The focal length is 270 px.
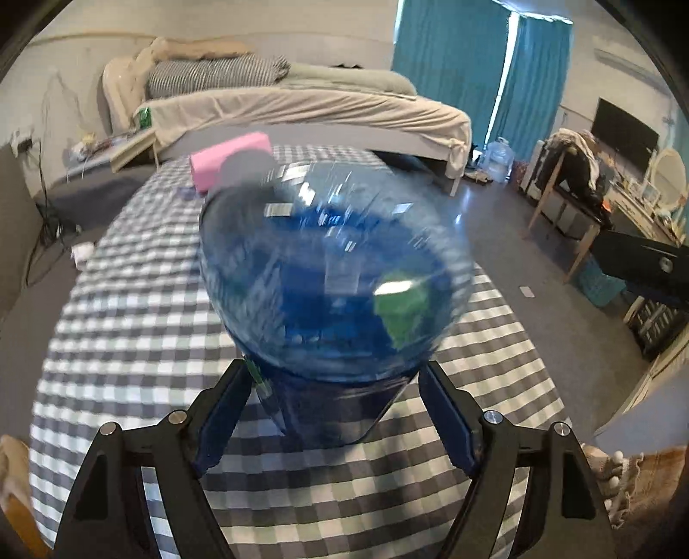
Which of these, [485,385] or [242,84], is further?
[242,84]

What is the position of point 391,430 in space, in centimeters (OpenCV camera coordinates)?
(2.9, 7.1, 12.4)

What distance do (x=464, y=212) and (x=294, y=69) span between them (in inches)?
59.00

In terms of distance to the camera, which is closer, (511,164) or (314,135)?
(314,135)

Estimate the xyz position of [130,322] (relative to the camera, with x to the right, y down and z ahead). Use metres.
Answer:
(-0.145, 0.020, 0.146)

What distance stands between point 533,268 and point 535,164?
1.43 m

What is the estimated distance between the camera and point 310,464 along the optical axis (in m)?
0.11

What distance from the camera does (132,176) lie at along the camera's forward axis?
51.3cm

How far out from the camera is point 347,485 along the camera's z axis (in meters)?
0.10

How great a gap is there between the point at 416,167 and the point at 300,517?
2038 millimetres

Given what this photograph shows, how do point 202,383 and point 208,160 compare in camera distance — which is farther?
point 208,160

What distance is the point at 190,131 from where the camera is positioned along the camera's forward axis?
40.27 inches

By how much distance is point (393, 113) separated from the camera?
45.91 inches

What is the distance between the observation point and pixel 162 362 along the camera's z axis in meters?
0.13

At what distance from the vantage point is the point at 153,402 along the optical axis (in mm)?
115

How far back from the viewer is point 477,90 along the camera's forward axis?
2.18 metres

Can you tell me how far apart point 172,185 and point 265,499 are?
37.2 cm
